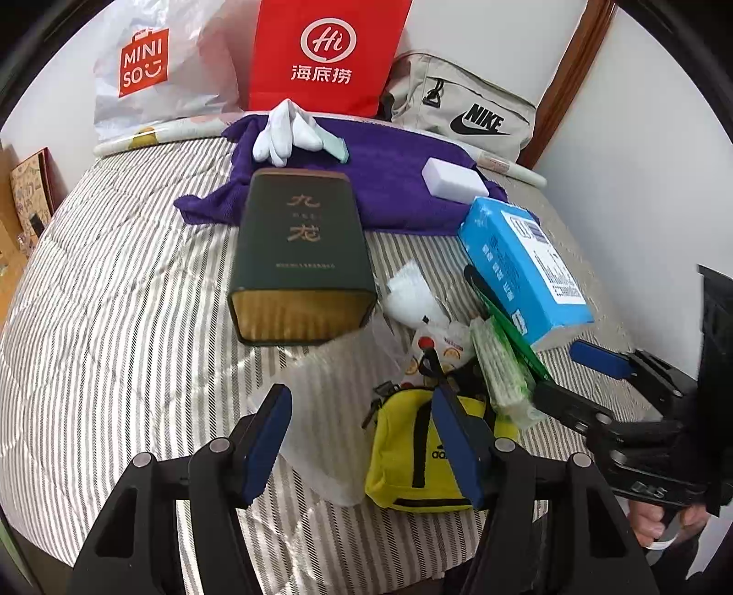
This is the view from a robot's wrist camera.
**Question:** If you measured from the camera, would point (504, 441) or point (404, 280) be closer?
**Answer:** point (504, 441)

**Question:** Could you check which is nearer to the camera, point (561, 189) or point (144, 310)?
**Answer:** point (144, 310)

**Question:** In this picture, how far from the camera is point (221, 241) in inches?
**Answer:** 8.5

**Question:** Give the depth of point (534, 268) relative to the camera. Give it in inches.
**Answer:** 8.3

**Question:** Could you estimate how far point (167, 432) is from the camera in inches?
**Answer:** 5.2

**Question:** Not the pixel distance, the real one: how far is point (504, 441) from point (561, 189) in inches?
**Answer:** 31.2

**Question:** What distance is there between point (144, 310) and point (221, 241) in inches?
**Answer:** 3.5

